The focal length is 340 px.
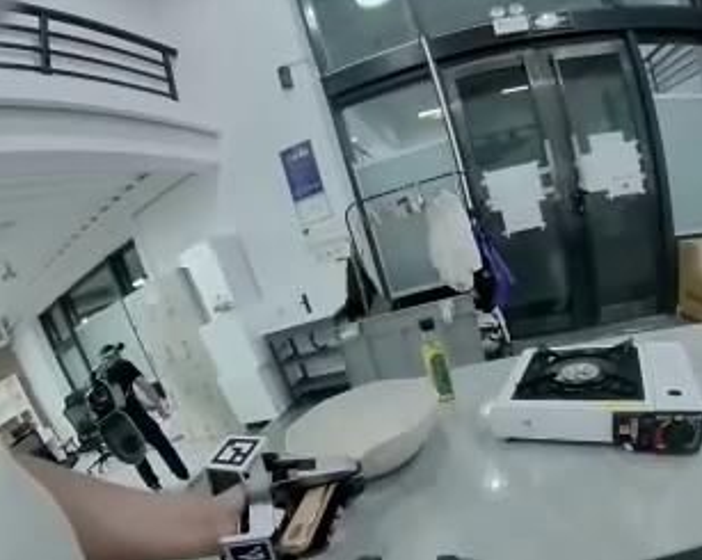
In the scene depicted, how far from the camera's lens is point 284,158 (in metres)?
3.12

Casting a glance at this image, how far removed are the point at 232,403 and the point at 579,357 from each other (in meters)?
3.19

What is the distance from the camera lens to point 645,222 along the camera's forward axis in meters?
2.41

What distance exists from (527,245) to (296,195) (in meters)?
2.01

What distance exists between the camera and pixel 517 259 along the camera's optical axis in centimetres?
283.0

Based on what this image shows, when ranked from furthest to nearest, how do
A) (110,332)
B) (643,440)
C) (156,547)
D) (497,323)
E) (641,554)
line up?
(110,332)
(497,323)
(643,440)
(156,547)
(641,554)

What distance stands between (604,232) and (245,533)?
324.3 cm

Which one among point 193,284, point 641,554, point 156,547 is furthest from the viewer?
point 193,284

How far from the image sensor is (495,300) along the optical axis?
2508 mm

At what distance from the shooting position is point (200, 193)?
3.41m

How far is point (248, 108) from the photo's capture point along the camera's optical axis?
316.7 centimetres

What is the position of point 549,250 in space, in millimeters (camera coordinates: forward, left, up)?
(2727, -1656, 330)

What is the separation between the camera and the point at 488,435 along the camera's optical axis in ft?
1.77

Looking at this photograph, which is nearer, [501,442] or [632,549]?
[632,549]

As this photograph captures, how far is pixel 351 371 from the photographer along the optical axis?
277.4cm

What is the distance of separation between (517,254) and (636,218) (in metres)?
1.09

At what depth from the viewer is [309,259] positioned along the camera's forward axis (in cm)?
315.5

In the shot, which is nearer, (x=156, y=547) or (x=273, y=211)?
(x=156, y=547)

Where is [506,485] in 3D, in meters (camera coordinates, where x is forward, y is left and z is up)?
(0.400, -0.221, -0.286)

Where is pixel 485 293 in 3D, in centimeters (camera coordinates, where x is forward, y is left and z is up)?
(252.9, -101.0, -7.1)

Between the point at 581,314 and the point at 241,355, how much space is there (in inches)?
120.08

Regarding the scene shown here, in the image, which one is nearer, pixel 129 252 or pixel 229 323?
pixel 229 323

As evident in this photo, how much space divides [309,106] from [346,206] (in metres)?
0.92
